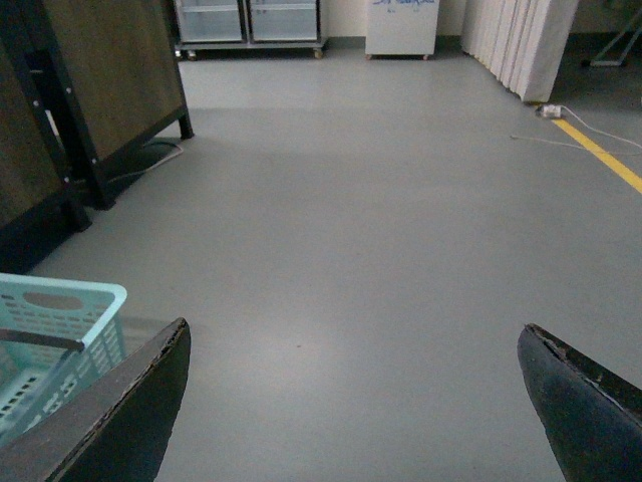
distance from camera to the point at (46, 66) - 40.2 in.
sensor-to-point at (10, 134) distance - 36.4 in.
closer: the point at (169, 52) or the point at (42, 180) - The point at (42, 180).
distance camera to the point at (99, 423) - 2.6 in.
depth at the point at (56, 20) - 40.6 in.
3D distance between the point at (10, 134) and the point at (37, 150) - 3.1 in.
